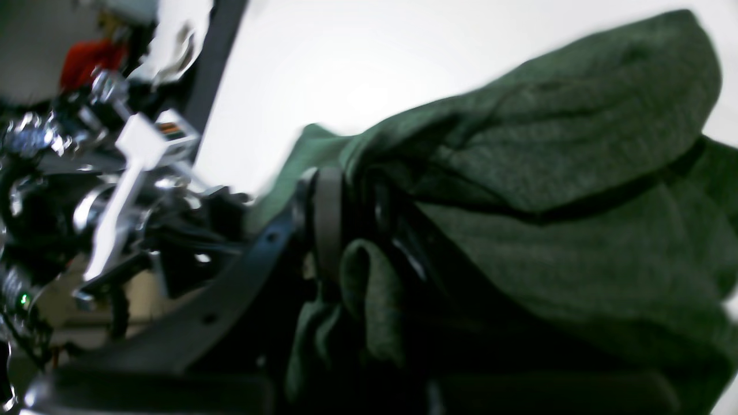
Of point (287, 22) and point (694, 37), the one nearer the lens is point (694, 37).
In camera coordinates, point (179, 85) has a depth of 57.0 cm.
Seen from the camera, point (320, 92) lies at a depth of 26.4 cm.
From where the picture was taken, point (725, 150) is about 10.2 cm away.
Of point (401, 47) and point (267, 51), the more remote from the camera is point (267, 51).
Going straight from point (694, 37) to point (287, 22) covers 32.4 cm.
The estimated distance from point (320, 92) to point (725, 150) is 23.9 cm.
